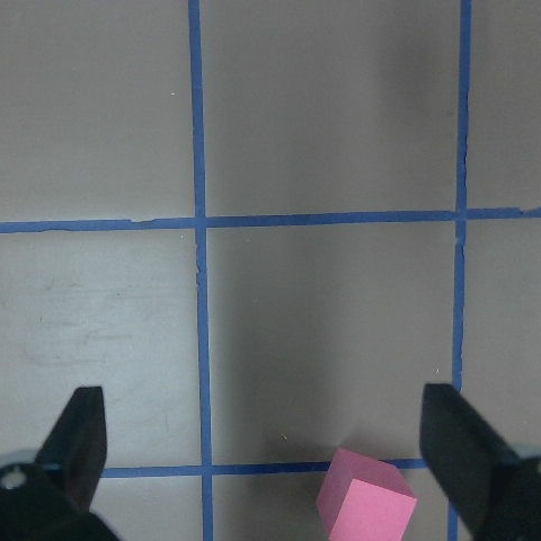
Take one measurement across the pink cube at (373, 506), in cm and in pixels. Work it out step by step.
True size ≈ 7.9 cm
Endpoints: (322, 489), (409, 519)
Apparent size = √((409 − 322)² + (519 − 489)²) = 92 px
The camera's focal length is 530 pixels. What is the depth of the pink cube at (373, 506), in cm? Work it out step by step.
Distance = focal length × true size / apparent size = 530 × 7.9 / 92 = 45.5 cm
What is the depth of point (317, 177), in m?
0.476
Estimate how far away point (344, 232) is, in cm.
48.1
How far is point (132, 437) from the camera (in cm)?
49.9
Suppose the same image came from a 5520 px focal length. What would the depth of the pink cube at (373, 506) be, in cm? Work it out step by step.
Distance = focal length × true size / apparent size = 5520 × 7.9 / 92 = 474.0 cm
